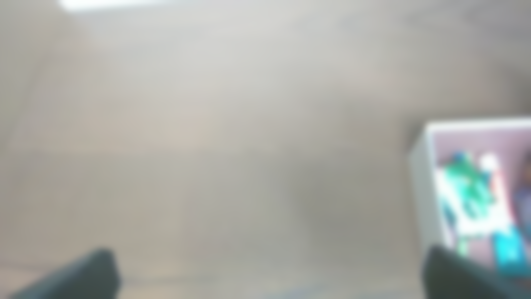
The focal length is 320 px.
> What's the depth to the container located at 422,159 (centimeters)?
38.8
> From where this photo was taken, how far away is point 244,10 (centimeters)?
61.2
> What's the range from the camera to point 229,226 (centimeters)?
44.6
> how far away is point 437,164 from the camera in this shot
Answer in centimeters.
43.3
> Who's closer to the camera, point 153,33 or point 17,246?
point 17,246
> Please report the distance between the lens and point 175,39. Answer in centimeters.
61.0
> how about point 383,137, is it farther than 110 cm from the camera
Nope.
